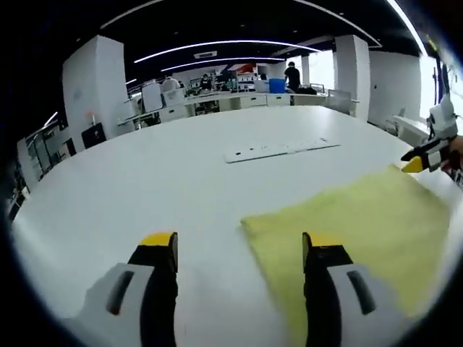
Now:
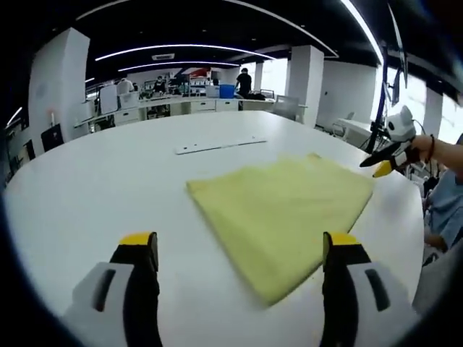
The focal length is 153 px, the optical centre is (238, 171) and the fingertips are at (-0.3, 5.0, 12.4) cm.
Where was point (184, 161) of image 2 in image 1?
[237, 171]
